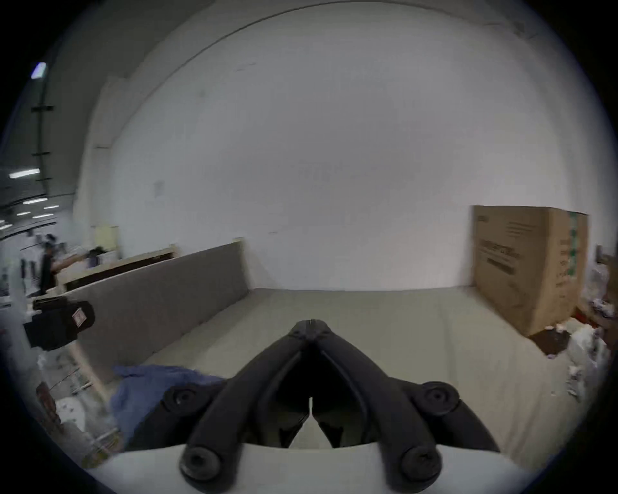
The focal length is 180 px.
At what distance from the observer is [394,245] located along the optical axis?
985 mm

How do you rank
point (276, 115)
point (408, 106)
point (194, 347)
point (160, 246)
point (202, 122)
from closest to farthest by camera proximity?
point (194, 347) < point (408, 106) < point (276, 115) < point (202, 122) < point (160, 246)

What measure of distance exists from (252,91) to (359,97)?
32.57 inches

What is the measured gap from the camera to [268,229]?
48.26 inches

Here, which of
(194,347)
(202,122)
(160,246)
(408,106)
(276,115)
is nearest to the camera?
(194,347)

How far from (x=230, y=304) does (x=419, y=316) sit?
102.9 cm

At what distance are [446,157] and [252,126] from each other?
4.269 feet

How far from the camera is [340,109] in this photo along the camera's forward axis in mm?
915

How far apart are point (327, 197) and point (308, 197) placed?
117mm

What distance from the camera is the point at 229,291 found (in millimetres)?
1018

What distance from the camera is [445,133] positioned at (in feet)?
2.436

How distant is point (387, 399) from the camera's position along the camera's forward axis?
0.044 m

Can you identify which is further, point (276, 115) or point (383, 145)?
point (276, 115)

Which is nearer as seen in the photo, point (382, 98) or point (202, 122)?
point (382, 98)

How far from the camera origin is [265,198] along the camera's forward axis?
118.6 centimetres

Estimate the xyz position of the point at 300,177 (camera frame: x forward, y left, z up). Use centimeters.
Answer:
(108.5, 5.5, 43.5)

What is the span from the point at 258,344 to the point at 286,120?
1297 mm

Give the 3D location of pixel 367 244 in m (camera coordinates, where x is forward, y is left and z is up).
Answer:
(1.038, -0.341, 0.014)

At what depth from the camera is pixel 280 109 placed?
102.3 cm

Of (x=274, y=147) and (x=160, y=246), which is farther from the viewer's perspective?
(x=160, y=246)

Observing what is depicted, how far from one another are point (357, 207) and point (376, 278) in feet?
1.435

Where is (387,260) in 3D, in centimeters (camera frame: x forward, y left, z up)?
(101.5, -46.0, -7.5)

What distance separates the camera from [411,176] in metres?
0.878
